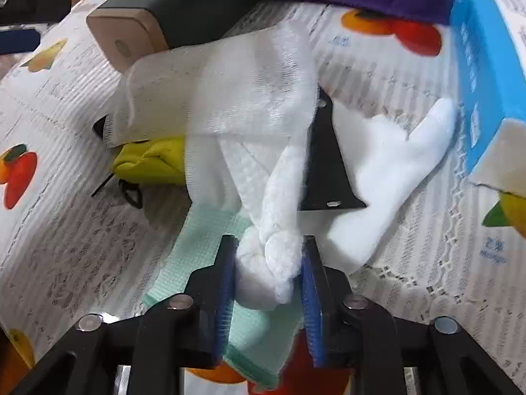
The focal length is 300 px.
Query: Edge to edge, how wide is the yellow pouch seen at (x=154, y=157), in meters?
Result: 0.022 m
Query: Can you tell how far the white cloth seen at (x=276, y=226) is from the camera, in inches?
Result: 4.6 in
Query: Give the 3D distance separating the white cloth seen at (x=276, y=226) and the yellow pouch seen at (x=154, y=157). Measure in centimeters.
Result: 6.5 cm
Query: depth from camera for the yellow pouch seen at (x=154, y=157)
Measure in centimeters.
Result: 13.4 cm
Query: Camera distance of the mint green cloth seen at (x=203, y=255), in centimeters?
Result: 13.1 cm
